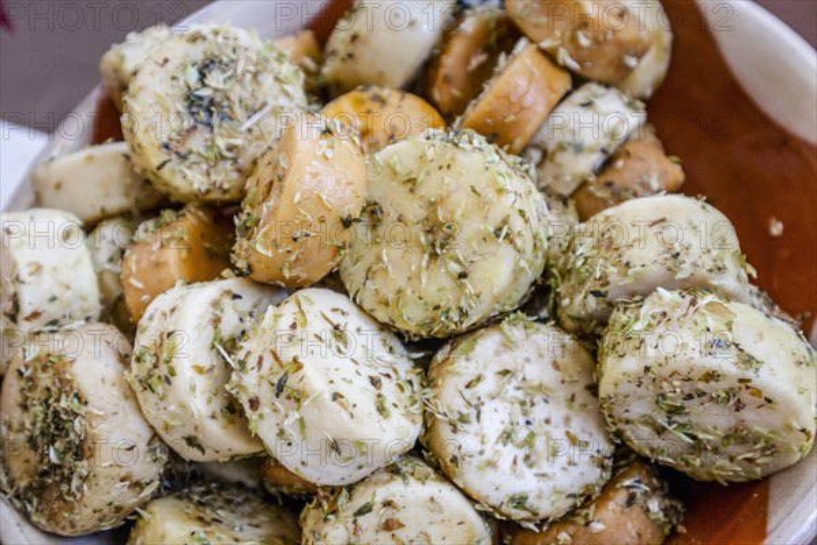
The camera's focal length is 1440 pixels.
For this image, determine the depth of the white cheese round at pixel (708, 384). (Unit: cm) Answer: 30.6 cm
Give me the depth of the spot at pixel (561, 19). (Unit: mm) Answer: 348 mm
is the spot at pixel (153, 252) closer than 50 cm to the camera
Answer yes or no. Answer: Yes
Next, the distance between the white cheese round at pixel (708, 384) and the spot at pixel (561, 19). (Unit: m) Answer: 0.099 m
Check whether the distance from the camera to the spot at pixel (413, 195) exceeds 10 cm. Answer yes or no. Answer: Yes
